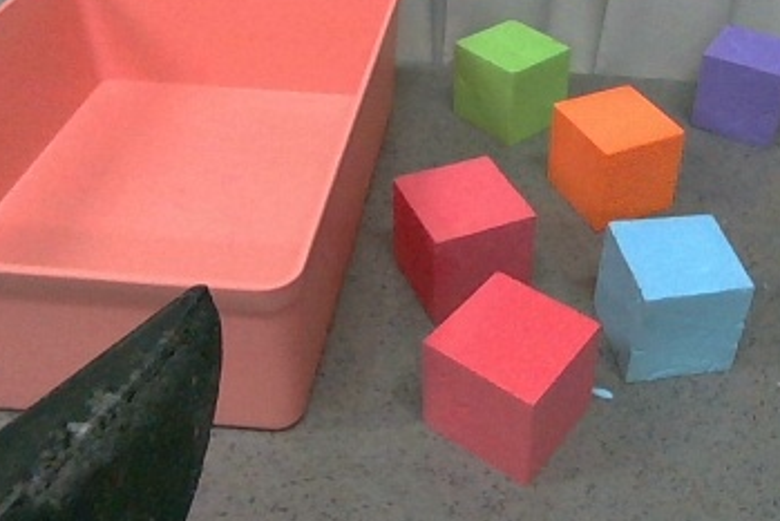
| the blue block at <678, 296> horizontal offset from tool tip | 3.0 inches right |
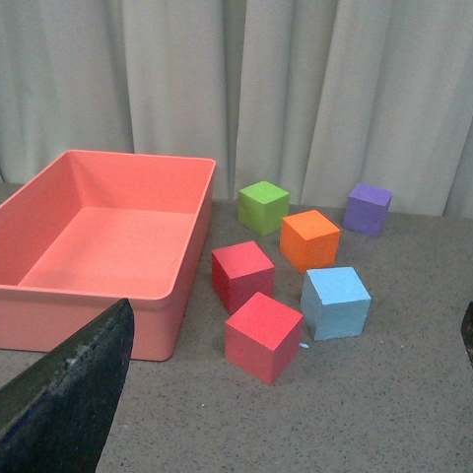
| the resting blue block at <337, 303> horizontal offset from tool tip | 3.1 inches right |
